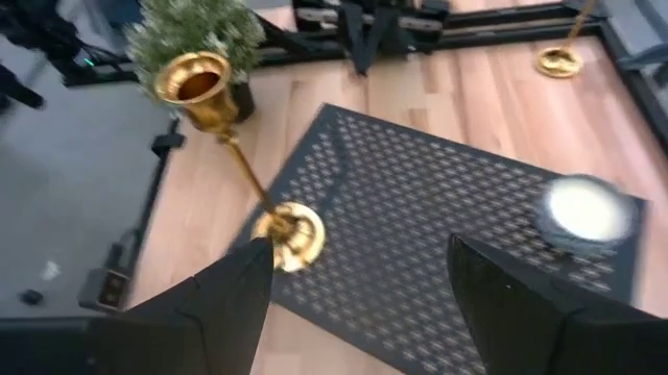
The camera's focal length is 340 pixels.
The three-part move needed to put the fingertips on the shiny gold candlestick near (193, 79) is 3 inches left, 2 inches up and 3 inches forward.
